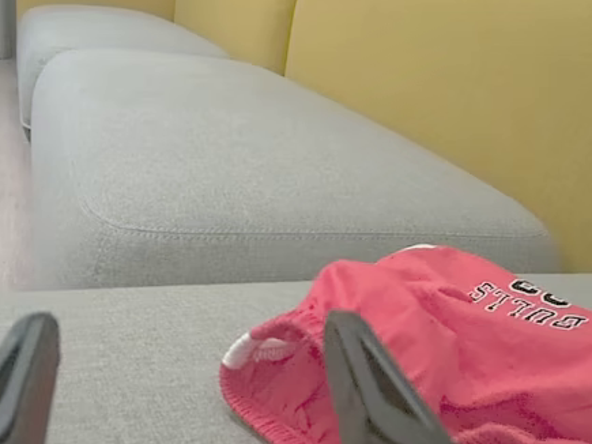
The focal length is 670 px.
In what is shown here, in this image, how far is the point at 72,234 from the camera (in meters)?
0.638

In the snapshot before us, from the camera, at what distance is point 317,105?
1.156 m

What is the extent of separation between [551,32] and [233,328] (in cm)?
70.5

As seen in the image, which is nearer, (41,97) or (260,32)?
(41,97)

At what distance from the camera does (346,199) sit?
2.367 feet

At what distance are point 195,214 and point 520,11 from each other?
0.568 m

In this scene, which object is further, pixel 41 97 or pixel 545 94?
pixel 41 97

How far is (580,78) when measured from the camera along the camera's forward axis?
85.6 cm

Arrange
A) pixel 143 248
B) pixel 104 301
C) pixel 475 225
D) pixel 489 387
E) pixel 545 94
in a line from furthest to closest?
pixel 545 94, pixel 475 225, pixel 143 248, pixel 104 301, pixel 489 387

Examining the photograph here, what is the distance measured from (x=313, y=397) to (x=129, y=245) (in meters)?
0.367

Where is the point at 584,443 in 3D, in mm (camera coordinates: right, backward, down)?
(109, -266, 85)

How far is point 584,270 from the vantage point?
829 millimetres

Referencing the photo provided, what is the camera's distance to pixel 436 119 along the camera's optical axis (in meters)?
1.102

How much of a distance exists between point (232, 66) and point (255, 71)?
5.2cm

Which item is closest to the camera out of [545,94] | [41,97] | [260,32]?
[545,94]

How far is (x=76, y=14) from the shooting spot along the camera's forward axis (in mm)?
2169

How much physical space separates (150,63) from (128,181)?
0.675m

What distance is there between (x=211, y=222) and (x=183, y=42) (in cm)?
136.2

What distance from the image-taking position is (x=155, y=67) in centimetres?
125.7

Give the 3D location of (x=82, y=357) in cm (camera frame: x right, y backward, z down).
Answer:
(-10.4, -31.1, 6.6)

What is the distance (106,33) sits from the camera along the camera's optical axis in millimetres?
1791

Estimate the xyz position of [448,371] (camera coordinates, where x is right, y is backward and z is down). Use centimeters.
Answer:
(6.0, -27.5, 6.0)

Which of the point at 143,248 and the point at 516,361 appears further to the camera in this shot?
the point at 143,248
